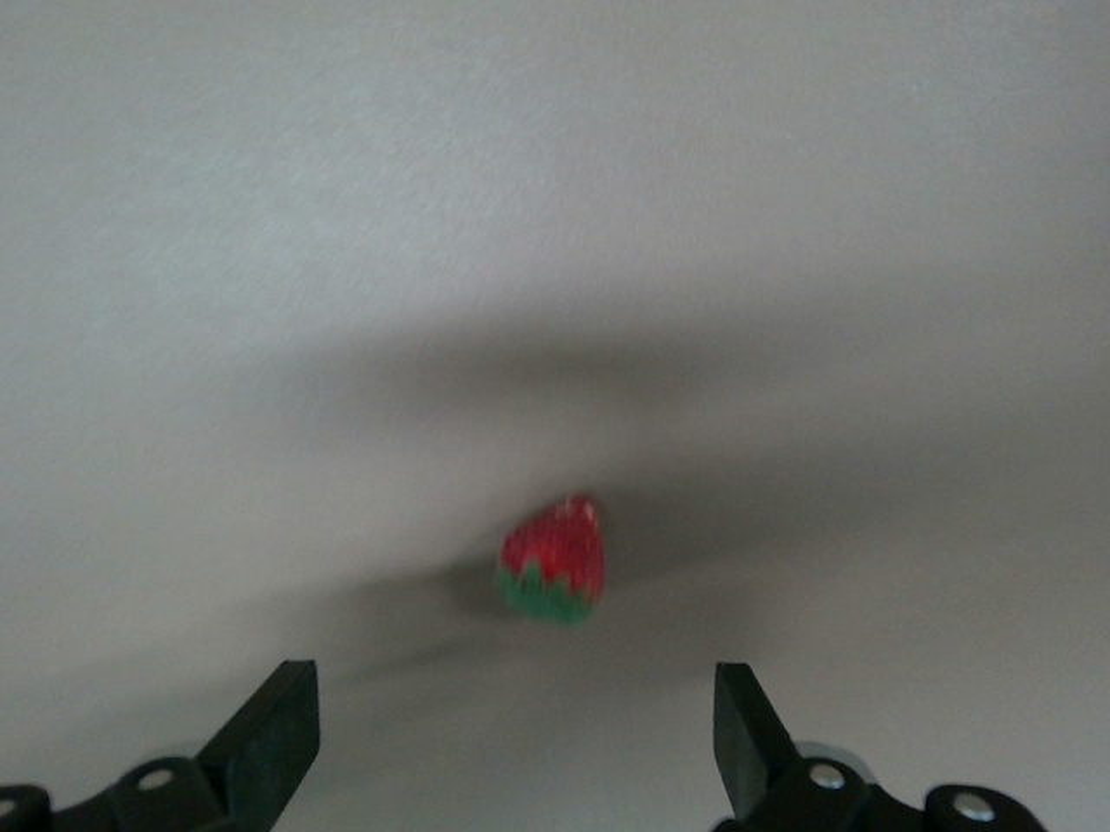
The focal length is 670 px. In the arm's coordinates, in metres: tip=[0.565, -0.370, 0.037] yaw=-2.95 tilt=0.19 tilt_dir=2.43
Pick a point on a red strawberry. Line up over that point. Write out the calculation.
Red strawberry: pixel (552, 559)
Spot straight below the gripper: (509, 591)
Error right in the picture ≈ 0.011 m
Error up in the picture ≈ 0.021 m
Picture right, in the arm's axes = (cos(yaw), sin(yaw)) = (cos(-2.95), sin(-2.95)) = (-0.982, -0.190)
Picture up, in the arm's axes = (-sin(yaw), cos(yaw)) = (0.190, -0.982)
Move = error right * picture right + error up * picture up = 0.011 * (-0.982, -0.190) + 0.021 * (0.190, -0.982) = (-0.007, -0.023) m
Target = tip + move = (0.565, -0.370) + (-0.007, -0.023) = (0.558, -0.393) m
Length of the move = sqrt((-0.007)^2 + (-0.023)^2) = 0.024 m
Lined up before moving (within 0.02 m)? 0.024 >= 0.02, so no
